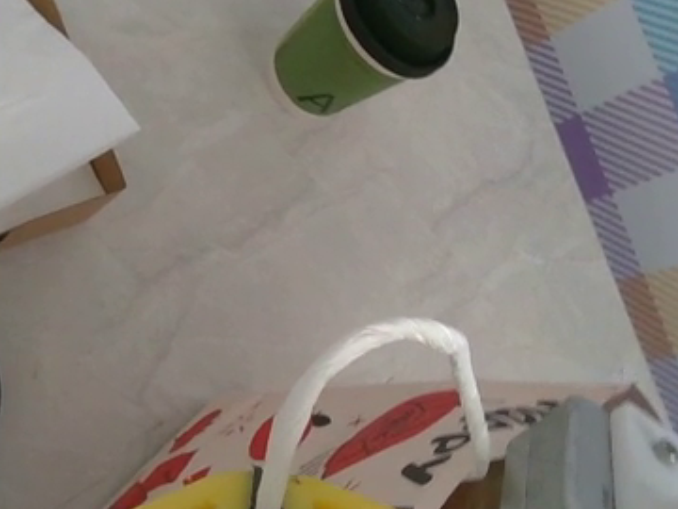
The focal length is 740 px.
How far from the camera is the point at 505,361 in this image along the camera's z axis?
603 millimetres

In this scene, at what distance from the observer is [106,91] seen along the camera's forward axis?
1.125 ft

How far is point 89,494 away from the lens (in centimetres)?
37.7

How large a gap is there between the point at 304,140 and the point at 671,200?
0.409m

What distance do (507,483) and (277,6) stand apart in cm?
44.9

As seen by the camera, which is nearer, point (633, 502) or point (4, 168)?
point (633, 502)

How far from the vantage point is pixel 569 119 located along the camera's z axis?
801mm

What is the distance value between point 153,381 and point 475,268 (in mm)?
295

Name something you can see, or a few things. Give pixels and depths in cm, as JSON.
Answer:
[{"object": "takeout coffee", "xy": [368, 27], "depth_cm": 43.3}]

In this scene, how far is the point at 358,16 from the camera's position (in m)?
0.433

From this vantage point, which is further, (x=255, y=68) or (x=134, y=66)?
(x=255, y=68)

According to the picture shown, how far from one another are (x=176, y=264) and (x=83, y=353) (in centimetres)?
7.9

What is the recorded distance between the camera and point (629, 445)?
16.2 cm

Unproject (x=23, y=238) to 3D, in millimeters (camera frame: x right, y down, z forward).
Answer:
(-166, -8, 374)

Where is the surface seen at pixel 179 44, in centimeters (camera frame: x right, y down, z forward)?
(-10.6, -14.0, 48.2)

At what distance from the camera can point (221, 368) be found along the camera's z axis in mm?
444

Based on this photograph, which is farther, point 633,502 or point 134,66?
point 134,66

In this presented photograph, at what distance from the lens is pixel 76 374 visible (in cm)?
38.8
